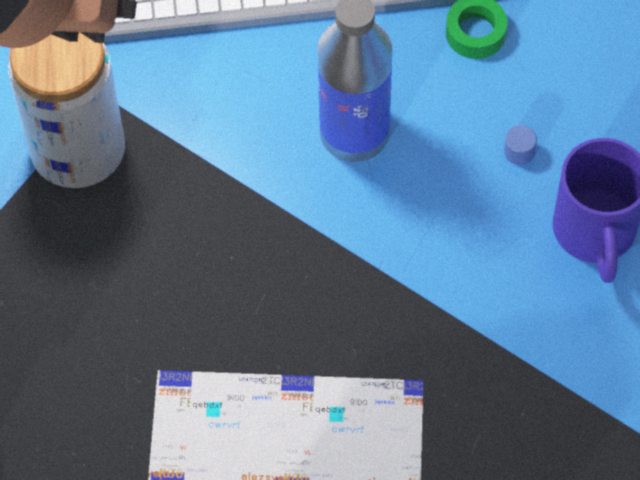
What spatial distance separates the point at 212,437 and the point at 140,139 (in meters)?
0.275

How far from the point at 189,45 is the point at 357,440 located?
38.9 centimetres

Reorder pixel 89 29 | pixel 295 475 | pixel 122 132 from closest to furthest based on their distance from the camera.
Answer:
pixel 89 29, pixel 295 475, pixel 122 132

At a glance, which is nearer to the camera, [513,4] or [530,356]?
[530,356]

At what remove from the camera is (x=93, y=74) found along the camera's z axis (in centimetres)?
166.1

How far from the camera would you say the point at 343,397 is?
5.582ft

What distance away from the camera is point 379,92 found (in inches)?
67.34

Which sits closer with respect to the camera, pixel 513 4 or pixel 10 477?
pixel 10 477

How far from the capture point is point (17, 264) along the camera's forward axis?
1.758m

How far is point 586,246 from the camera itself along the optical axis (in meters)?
1.730

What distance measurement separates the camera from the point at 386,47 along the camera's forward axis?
168.4 cm

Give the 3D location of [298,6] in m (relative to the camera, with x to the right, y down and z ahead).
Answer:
(-0.018, -0.200, 1.850)

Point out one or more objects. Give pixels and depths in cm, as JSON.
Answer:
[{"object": "bottle", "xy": [354, 83], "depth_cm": 168.4}]

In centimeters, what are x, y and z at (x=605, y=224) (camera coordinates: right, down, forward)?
(22.3, -1.2, 168.8)

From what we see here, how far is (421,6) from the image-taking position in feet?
6.108

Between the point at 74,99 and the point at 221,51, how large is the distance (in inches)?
8.42

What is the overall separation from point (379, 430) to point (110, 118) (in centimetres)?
32.7

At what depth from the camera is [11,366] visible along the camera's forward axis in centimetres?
171.7
